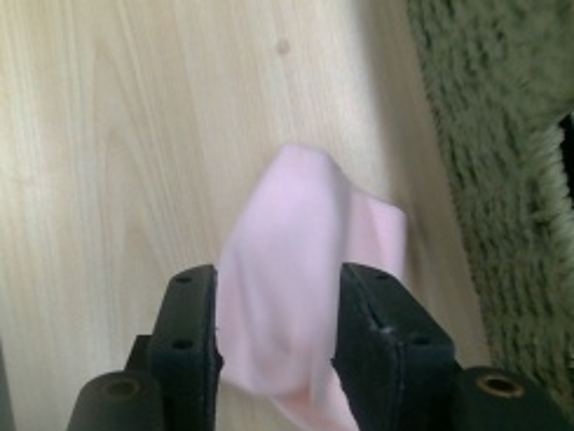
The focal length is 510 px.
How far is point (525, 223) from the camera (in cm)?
14.3
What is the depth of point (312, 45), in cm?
21.1
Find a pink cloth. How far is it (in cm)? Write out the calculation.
Location: (301, 286)
Endpoints: (273, 401), (339, 166)
Size in the image = sqrt((339 - 273)**2 + (401 - 166)**2) = 244 px
Real size ~ 9.7 cm
Distance = focal length * real size / size in the image = 510 * 9.7 / 244 = 20.3 cm
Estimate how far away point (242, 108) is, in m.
0.215
